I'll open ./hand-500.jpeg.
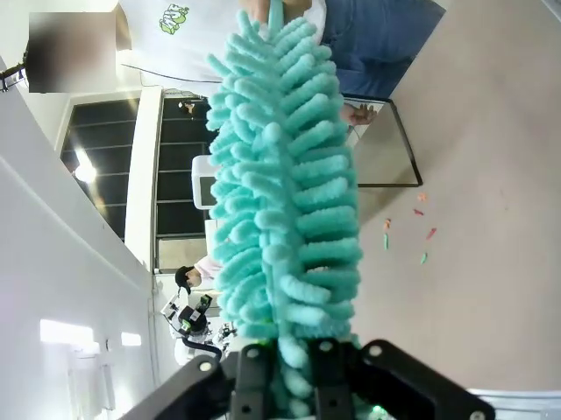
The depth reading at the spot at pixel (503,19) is 29.5 cm.
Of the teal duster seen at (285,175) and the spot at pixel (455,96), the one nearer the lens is the teal duster seen at (285,175).
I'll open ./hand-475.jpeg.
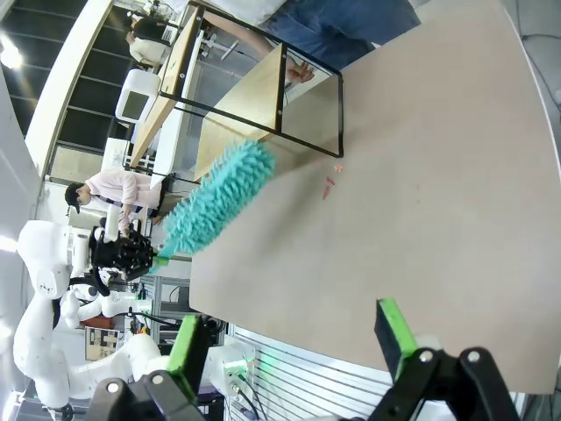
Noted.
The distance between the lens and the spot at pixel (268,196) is 81.3 cm.
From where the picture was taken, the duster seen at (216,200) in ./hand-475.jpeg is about 58.4 cm away.
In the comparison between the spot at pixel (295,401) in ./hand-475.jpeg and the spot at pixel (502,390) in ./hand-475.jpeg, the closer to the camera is the spot at pixel (502,390) in ./hand-475.jpeg.
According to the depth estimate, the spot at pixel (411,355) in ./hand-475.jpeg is 9.6 cm from the camera.
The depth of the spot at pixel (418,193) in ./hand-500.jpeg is 55.7 cm.
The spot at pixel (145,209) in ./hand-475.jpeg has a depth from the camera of 231.3 cm.
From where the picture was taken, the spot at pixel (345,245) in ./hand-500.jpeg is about 11.9 cm away.
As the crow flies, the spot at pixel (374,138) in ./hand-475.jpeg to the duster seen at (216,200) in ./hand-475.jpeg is 31.4 cm.
